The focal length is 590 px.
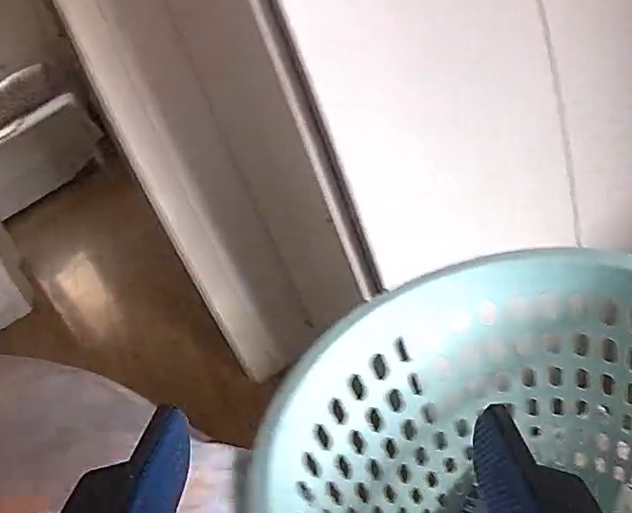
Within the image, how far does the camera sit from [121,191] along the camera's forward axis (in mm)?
3166

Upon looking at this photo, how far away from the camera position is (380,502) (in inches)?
14.55

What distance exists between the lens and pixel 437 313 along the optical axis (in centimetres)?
36.7

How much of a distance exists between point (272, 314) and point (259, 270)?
0.12 metres

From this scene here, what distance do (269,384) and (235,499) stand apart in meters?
1.19

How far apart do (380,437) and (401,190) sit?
38.9 cm

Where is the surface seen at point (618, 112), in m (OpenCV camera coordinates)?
(0.478, -0.232, 0.830)

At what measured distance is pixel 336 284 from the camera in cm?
91.8

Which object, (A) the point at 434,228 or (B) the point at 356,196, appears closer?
(B) the point at 356,196

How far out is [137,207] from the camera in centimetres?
287.8

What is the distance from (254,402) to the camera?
1426 mm

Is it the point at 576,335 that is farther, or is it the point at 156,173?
the point at 156,173

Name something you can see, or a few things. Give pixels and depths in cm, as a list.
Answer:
- mint-green perforated basket [530,268]: 34.5 cm

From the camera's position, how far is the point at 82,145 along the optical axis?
3603 mm

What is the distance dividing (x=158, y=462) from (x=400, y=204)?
0.63 m

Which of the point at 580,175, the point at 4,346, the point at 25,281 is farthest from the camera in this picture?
the point at 25,281

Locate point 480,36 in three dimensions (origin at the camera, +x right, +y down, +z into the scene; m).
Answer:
(0.202, -0.274, 0.675)

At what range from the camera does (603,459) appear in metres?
0.39
